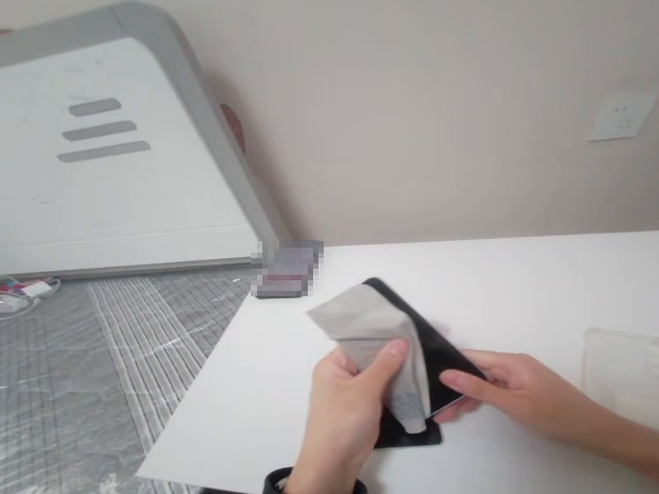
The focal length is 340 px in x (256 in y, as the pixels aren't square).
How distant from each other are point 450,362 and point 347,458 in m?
0.116

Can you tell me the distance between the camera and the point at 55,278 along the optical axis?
3.567ft

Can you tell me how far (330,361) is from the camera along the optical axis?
24.5cm

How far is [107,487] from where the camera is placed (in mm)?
417

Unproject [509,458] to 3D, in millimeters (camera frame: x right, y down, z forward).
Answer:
(142, 219, 215)

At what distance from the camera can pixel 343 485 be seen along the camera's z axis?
0.604ft

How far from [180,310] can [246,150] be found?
50.2 cm

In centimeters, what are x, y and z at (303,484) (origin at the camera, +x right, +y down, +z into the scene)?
(-1.8, 19.9, 17.8)

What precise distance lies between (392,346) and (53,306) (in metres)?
1.086

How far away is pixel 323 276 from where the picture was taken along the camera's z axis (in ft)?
1.826

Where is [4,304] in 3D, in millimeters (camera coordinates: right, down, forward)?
(-906, 219, 979)

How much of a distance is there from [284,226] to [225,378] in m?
0.589

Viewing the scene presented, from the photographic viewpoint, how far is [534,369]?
0.216 metres

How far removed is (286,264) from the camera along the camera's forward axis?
55.1 centimetres

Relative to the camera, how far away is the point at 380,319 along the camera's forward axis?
0.241 m

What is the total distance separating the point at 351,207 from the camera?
2.726 ft
